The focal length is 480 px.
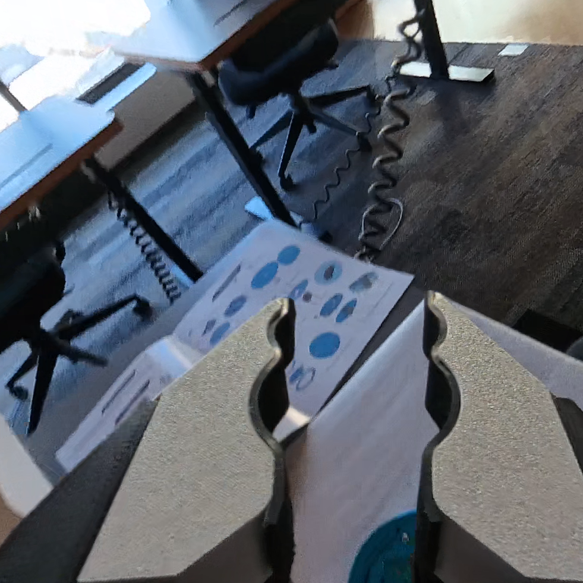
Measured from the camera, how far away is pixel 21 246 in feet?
4.49

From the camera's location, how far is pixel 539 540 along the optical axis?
5.9 centimetres

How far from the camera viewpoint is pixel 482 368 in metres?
0.10

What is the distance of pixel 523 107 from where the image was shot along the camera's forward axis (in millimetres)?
1851

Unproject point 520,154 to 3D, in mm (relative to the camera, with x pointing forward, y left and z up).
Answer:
(1680, -842, 481)

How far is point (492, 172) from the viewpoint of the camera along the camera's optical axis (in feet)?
5.56

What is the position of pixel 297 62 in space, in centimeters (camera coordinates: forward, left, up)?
(194.3, -5.3, 84.8)

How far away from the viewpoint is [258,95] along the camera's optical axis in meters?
2.03

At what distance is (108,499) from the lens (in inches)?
2.99

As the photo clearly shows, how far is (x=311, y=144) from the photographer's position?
244.3 cm

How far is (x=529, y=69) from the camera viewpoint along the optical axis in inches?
78.81

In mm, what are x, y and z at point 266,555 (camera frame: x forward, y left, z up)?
(70, 3, -41)
